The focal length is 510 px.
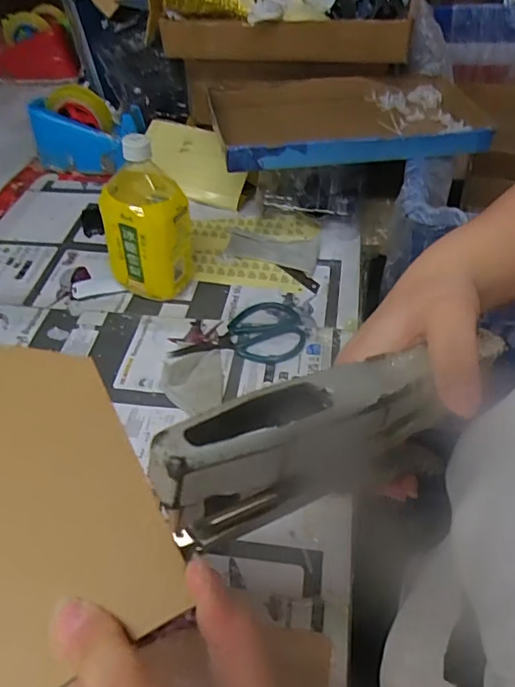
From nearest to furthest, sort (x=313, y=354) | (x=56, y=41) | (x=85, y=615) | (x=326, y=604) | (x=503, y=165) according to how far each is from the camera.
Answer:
(x=85, y=615)
(x=326, y=604)
(x=313, y=354)
(x=503, y=165)
(x=56, y=41)

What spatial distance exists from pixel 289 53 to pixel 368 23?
0.118 m

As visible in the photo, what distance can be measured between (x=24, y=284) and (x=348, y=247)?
18.24 inches

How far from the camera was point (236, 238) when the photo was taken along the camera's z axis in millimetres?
754

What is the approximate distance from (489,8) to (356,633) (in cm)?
125.9

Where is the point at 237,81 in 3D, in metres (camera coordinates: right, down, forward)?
(-0.034, -0.440, 0.855)

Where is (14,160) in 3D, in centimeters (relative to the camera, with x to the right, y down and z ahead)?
(-48.6, -36.6, 101.7)

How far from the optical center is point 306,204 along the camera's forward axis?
0.724 metres

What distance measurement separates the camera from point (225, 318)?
64.3 cm

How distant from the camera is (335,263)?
70.9 cm

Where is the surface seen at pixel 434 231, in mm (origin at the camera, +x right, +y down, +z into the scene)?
(212, -134, 608)

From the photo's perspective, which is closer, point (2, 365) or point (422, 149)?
point (2, 365)

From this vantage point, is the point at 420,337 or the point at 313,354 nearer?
the point at 420,337

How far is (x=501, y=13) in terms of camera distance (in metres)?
1.112

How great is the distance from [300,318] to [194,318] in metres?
0.135

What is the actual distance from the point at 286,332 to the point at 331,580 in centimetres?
29.0

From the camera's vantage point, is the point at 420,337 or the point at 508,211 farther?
the point at 508,211

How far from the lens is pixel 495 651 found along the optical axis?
0.607ft

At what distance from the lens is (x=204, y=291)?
27.58 inches

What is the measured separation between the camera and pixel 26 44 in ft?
3.912

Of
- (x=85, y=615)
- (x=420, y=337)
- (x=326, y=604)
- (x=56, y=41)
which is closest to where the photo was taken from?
(x=85, y=615)

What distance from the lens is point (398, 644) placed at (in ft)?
1.099

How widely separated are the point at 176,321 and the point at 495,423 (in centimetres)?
49.6
